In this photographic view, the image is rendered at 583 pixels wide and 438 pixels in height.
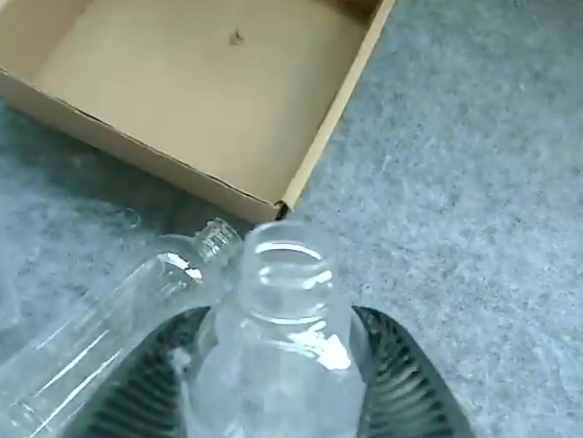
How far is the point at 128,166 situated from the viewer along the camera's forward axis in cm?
23.2

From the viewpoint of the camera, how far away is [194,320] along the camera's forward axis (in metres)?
0.111

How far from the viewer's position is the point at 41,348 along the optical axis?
20.1 centimetres

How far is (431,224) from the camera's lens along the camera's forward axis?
0.247 metres

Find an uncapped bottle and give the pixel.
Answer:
(277, 294)

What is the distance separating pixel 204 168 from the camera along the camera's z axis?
23.5cm

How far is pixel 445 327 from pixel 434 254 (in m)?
0.037

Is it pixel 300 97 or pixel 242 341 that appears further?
pixel 300 97

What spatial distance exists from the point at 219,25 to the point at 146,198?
0.107m

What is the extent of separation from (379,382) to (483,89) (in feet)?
0.772

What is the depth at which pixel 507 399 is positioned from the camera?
22.4 centimetres

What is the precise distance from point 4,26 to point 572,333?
0.305 m

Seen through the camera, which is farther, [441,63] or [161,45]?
[441,63]

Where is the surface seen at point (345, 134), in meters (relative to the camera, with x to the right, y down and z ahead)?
(0.029, -0.046, 0.256)

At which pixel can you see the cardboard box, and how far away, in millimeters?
(341, 96), 213 millimeters

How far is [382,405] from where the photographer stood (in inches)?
3.46

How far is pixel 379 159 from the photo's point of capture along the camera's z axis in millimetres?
254

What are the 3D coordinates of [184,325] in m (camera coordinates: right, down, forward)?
(-0.025, 0.025, 0.109)

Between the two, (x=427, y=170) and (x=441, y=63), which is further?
(x=441, y=63)
